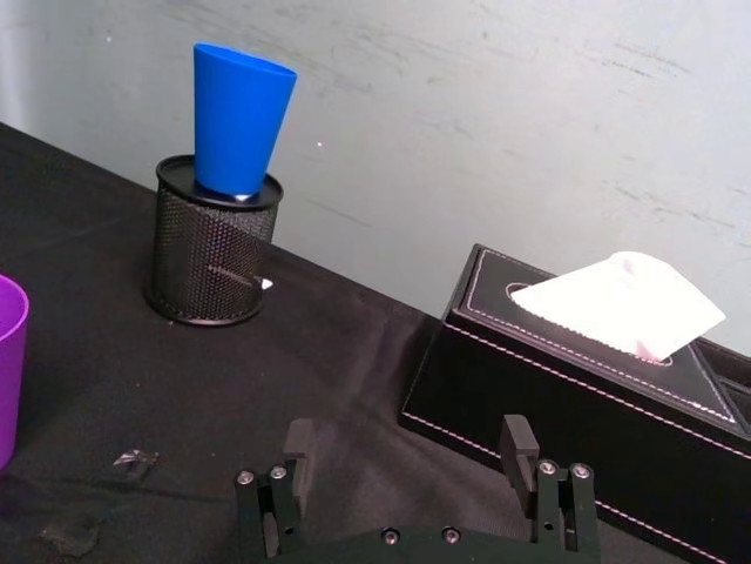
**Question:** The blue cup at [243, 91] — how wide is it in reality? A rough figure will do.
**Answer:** 5 centimeters.

